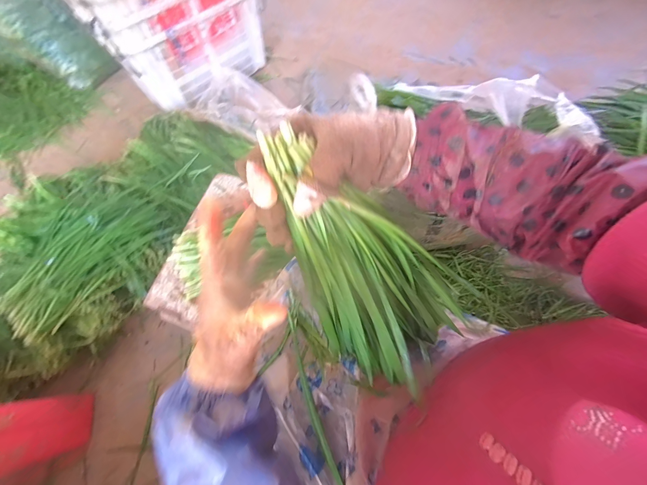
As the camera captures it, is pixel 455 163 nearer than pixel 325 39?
Yes

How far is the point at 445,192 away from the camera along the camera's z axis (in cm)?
24.8

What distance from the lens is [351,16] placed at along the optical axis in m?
1.474

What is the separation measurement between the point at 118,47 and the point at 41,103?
0.646m

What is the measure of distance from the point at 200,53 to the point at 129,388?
49.50 inches

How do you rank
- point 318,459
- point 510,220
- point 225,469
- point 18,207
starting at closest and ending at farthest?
point 225,469
point 510,220
point 318,459
point 18,207

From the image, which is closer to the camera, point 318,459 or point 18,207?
point 318,459

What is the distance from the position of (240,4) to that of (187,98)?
1.402 ft

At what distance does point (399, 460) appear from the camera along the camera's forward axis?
0.860 ft

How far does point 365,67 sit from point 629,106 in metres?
1.013

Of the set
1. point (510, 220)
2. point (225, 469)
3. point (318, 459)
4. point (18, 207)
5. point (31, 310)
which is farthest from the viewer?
point (18, 207)

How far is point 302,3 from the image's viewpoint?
1514 mm

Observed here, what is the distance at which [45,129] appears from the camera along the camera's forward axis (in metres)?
1.216

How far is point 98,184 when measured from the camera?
88.7 cm

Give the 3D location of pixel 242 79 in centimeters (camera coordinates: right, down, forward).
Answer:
(-35.8, -72.3, 120.7)

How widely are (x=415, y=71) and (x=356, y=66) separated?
11.64 inches

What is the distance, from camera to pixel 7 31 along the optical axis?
104.8 cm

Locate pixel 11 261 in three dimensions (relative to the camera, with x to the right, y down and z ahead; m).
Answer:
(-0.936, 0.057, 0.815)

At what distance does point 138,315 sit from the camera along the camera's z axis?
878mm

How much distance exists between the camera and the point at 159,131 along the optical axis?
1012 mm

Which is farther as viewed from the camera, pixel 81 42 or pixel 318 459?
pixel 81 42

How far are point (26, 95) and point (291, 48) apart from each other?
4.024ft

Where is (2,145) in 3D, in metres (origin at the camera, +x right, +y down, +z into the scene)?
(-1.385, -0.417, 1.171)
